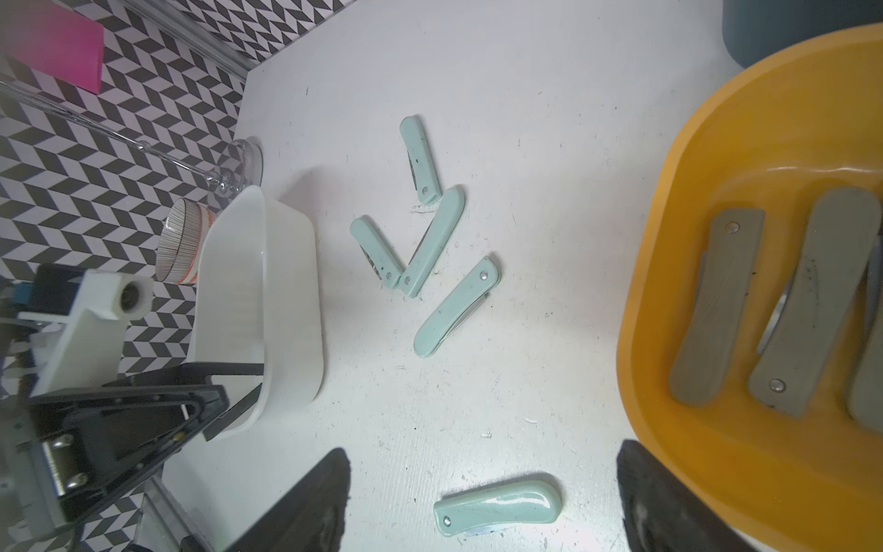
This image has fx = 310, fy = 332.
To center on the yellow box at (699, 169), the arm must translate right.
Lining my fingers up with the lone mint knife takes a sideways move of 1.0 inches right.
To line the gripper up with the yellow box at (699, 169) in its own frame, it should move 4.6 inches right and 2.6 inches up.
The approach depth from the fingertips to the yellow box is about 4.0 inches.
